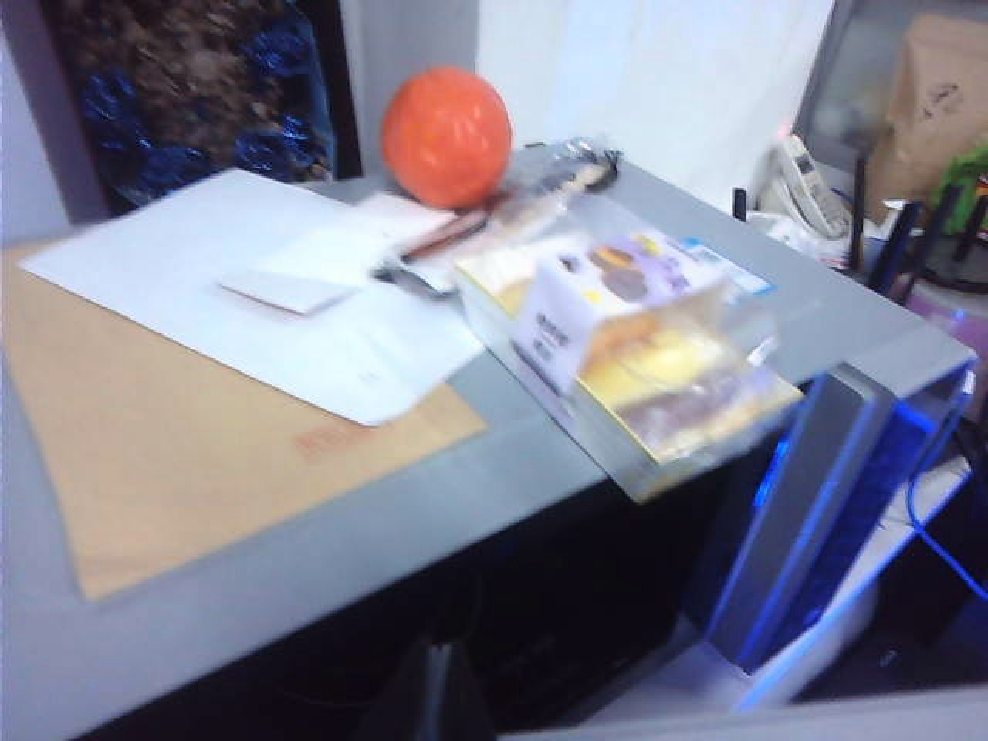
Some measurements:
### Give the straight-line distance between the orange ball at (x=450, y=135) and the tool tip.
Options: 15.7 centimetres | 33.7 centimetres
33.7 centimetres

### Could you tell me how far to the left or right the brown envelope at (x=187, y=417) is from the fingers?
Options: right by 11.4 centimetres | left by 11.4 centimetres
left by 11.4 centimetres

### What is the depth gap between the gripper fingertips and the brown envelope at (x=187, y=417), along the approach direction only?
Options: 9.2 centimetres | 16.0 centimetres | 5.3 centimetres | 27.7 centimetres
16.0 centimetres

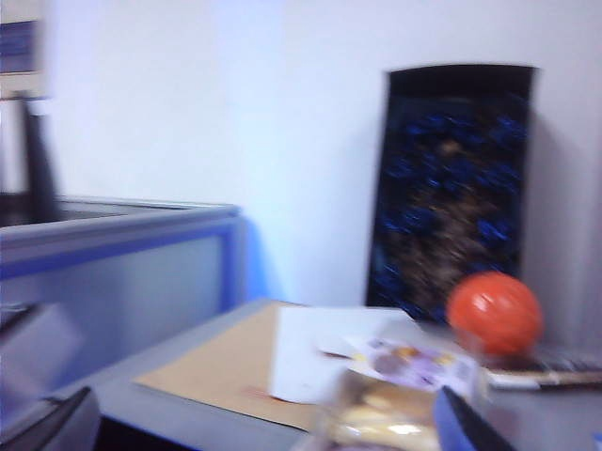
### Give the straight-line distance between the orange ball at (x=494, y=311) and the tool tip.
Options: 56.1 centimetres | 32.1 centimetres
32.1 centimetres

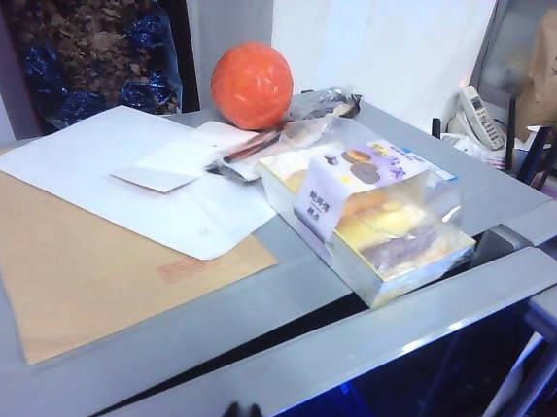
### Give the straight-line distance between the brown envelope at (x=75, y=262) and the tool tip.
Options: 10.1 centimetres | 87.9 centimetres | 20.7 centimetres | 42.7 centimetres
20.7 centimetres

